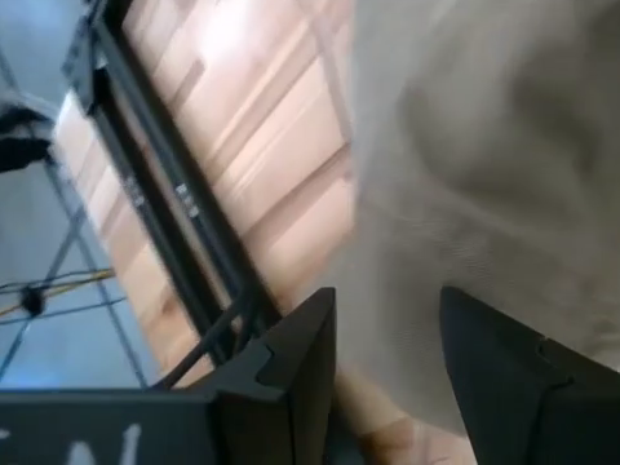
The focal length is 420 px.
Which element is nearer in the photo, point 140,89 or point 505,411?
point 505,411

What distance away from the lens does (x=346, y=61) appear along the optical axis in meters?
0.228

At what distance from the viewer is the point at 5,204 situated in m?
2.744

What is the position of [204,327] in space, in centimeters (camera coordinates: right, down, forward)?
(-8.0, 7.3, 33.0)

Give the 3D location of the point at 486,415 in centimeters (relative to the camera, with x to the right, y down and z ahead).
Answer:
(3.3, 3.4, 7.5)

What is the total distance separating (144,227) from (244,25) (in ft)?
0.612

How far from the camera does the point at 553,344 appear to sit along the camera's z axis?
6.8 centimetres

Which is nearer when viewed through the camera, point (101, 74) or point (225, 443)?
point (225, 443)

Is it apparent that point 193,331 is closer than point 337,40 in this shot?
No

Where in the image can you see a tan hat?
(556, 169)

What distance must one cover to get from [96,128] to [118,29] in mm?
84

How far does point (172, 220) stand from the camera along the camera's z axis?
348 millimetres

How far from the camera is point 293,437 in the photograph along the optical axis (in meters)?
0.063

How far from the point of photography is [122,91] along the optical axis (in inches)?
13.91

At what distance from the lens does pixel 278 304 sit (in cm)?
29.4

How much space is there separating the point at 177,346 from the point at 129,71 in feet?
0.754

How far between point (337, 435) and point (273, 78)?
0.230m

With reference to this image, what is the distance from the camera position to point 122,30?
359 millimetres
